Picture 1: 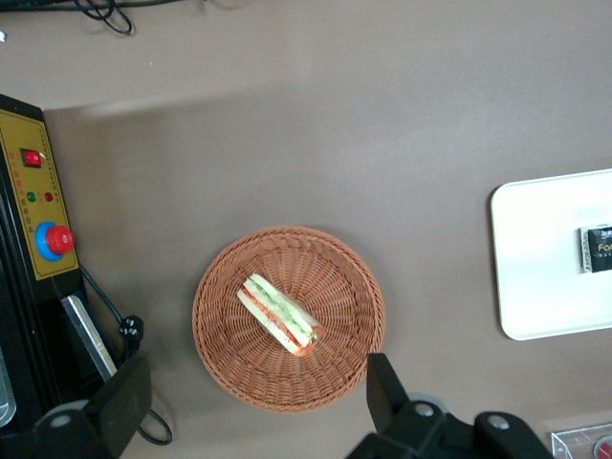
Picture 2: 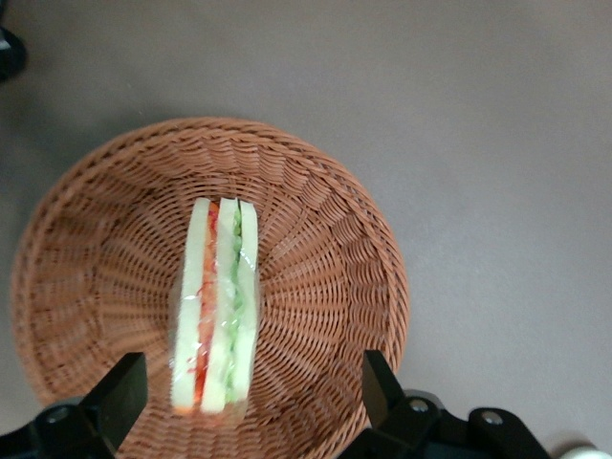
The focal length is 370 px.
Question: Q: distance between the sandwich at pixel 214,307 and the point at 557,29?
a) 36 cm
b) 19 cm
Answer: a

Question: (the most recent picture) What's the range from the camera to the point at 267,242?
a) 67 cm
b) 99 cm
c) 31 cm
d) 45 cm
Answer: c

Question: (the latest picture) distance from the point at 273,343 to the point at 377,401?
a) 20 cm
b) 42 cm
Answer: a

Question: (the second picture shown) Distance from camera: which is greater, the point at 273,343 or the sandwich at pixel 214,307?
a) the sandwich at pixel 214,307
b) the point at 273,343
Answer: b

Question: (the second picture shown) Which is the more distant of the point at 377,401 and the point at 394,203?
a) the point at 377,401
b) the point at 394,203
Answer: b

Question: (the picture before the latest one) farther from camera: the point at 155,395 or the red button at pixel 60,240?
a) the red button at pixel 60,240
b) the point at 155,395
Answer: b

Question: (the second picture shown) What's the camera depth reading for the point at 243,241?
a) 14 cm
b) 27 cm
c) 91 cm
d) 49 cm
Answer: b

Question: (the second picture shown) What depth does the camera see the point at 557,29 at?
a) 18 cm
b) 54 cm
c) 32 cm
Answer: c

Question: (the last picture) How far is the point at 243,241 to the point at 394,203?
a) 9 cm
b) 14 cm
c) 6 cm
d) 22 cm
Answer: b

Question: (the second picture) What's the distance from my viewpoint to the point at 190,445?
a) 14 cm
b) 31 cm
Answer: b

